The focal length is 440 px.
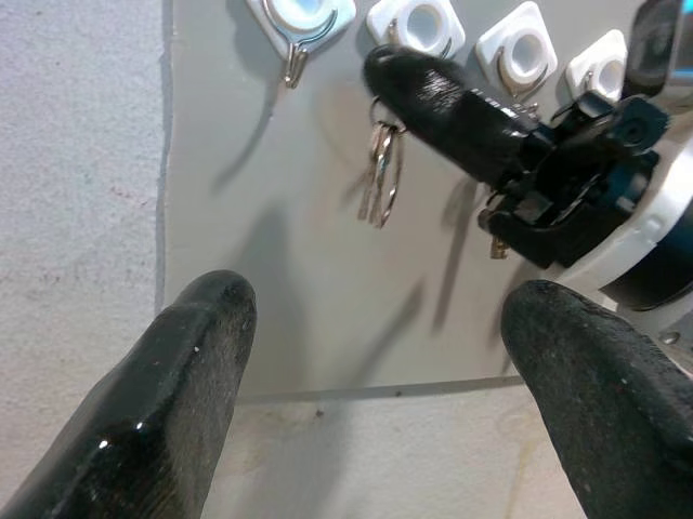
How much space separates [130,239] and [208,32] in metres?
0.097

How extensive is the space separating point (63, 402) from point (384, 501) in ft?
0.697

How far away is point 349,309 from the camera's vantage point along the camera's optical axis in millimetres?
247

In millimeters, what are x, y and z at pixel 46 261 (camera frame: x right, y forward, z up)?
(-135, 190, -1)

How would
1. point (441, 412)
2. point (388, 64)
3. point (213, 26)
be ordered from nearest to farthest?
point (388, 64)
point (213, 26)
point (441, 412)

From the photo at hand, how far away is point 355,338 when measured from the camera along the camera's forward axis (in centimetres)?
25.5

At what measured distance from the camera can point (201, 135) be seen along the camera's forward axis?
0.197m

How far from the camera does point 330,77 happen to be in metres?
0.206

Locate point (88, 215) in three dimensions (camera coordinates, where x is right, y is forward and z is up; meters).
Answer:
(-0.116, 0.191, 0.019)

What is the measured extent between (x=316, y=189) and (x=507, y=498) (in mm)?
299

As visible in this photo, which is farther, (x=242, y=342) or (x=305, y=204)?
(x=305, y=204)

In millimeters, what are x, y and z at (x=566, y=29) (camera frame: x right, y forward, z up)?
(118, 241, 127)

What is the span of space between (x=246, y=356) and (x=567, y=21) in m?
0.253

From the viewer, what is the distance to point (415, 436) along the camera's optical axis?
0.296 metres

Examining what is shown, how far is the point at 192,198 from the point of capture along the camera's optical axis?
0.665 ft

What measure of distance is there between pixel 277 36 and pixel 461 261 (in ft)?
0.516

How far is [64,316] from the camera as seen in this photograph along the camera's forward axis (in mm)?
199

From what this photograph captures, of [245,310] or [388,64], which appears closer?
[245,310]

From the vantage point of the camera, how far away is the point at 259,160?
0.680 ft

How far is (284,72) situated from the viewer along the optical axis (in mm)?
199

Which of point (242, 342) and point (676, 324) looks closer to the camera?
point (242, 342)

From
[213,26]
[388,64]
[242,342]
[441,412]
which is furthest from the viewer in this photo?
[441,412]

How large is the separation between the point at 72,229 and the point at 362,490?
0.775ft
